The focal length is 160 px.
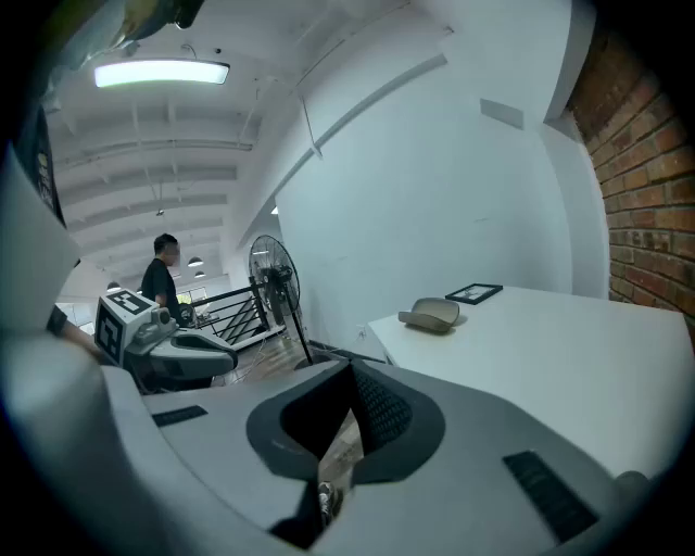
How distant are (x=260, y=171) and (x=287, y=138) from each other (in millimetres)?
812

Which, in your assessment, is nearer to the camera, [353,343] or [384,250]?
[384,250]

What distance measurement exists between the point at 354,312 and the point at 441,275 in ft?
2.634

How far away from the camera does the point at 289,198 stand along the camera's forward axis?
5.693ft

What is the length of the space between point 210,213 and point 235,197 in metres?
1.363

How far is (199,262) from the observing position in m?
3.725

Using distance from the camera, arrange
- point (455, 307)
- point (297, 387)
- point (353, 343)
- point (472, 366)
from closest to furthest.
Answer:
point (297, 387)
point (472, 366)
point (455, 307)
point (353, 343)

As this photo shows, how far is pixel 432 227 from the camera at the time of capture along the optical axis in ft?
2.818

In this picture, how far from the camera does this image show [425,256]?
92.8 centimetres

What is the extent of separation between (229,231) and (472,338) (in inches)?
194.69

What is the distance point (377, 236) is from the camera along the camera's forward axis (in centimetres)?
111.9

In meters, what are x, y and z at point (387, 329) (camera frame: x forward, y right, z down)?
(0.527, 0.125, 0.177)

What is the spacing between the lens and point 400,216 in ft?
3.203

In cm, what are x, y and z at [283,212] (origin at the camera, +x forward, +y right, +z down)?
(186.9, -81.1, -79.9)

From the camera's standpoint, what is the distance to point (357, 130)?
0.993 m

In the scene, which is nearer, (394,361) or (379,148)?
(394,361)

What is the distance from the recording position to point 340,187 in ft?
4.034

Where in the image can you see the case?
[433, 316]
